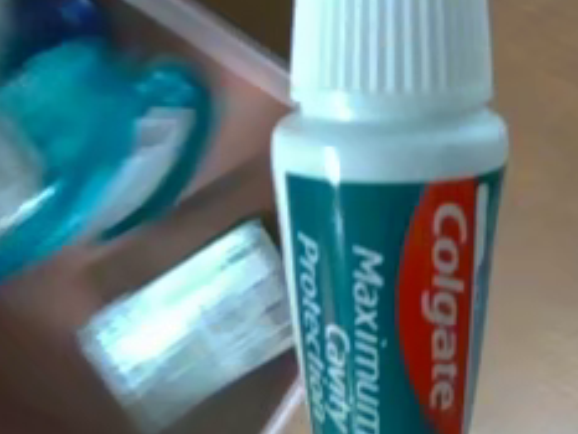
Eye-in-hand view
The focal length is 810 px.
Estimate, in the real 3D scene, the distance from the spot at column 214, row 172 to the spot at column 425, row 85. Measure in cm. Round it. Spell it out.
twenty-nine centimetres
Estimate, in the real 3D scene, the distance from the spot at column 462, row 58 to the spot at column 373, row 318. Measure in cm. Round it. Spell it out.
two centimetres
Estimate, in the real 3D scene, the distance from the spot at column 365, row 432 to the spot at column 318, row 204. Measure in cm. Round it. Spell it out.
two centimetres
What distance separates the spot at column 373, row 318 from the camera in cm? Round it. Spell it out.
seven centimetres
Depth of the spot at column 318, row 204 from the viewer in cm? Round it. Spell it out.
seven centimetres
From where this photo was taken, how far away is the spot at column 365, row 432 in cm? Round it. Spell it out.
seven centimetres
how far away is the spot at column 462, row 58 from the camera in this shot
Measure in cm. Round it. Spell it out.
seven centimetres
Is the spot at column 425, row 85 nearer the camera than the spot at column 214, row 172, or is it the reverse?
the spot at column 425, row 85
